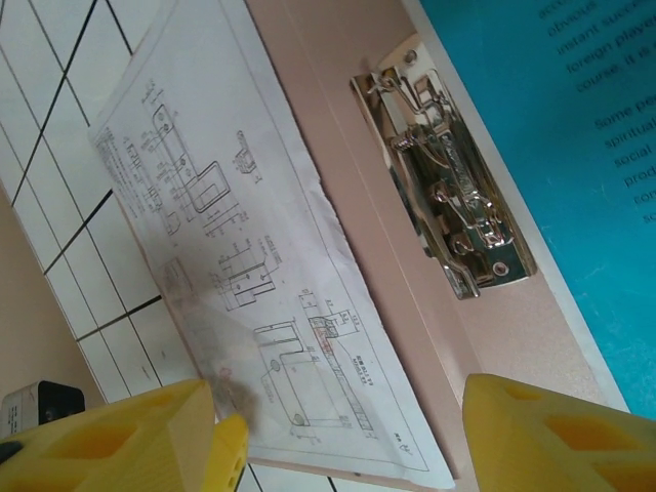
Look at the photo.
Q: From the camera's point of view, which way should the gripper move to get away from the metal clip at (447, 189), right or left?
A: left
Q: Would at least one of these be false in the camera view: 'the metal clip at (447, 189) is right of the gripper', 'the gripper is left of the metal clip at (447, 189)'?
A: no
